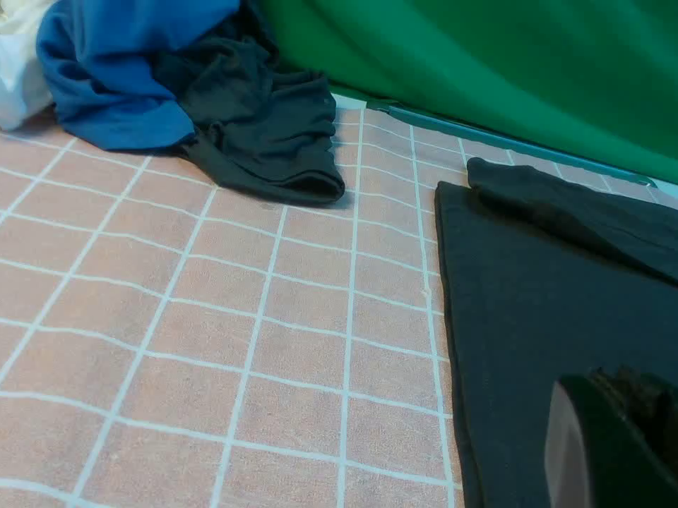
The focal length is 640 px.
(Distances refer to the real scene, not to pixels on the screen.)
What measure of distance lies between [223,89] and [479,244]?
0.224 m

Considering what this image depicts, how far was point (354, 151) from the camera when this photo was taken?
51.9cm

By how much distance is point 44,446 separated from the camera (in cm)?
24.1

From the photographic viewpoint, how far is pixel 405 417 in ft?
0.971

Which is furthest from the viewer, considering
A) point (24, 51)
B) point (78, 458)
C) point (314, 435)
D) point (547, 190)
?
point (547, 190)

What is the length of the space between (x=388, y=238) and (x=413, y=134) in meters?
0.188

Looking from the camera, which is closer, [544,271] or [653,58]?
[544,271]

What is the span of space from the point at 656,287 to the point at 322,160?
0.848 feet

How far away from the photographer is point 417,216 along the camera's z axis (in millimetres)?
455

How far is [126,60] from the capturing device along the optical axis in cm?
44.5

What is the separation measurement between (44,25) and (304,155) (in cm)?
18.3

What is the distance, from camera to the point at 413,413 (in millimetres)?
299

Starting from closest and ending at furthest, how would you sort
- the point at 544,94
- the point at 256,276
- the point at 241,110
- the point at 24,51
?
the point at 256,276 → the point at 24,51 → the point at 241,110 → the point at 544,94

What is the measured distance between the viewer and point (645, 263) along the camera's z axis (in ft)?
1.540

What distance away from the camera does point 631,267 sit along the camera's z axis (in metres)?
0.471

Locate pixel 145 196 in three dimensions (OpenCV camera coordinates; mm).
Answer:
(-117, -35, 391)

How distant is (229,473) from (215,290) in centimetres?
11.2

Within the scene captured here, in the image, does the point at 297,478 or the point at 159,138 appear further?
the point at 159,138

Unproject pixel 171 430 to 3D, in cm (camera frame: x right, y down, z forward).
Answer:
(-6.7, 7.1, 26.0)

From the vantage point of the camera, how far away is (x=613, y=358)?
374 mm

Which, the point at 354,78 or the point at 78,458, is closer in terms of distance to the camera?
the point at 78,458

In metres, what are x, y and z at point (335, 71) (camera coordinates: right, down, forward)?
(-0.004, -0.177, 0.620)

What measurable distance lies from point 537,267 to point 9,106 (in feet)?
1.156
